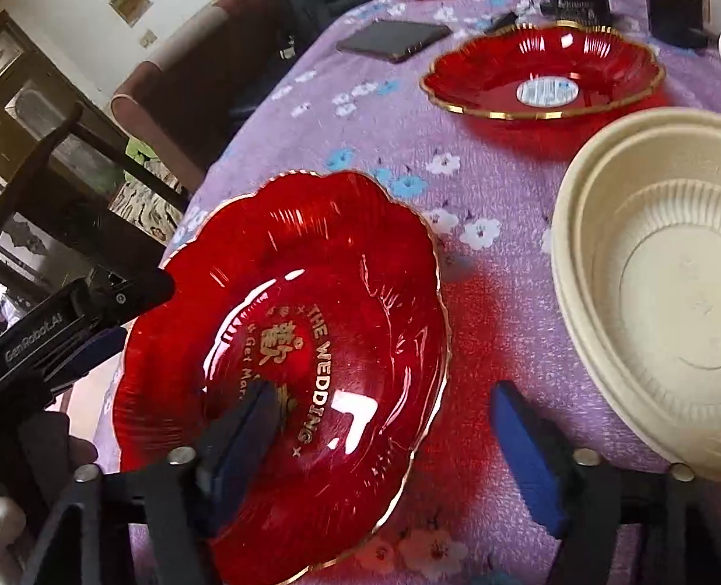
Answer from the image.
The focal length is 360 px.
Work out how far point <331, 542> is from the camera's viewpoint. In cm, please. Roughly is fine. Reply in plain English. Around 9 centimetres.
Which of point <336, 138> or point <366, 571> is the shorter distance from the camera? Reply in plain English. Point <366, 571> is nearer.
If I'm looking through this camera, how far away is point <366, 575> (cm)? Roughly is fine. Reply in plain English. Depth: 12 centimetres.
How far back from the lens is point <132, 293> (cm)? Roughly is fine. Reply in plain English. I'd estimate 15 centimetres.
